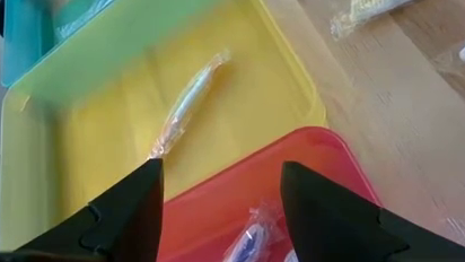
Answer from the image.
How far the fingers are from the yellow tray at (x=60, y=169)? 29.4 centimetres.
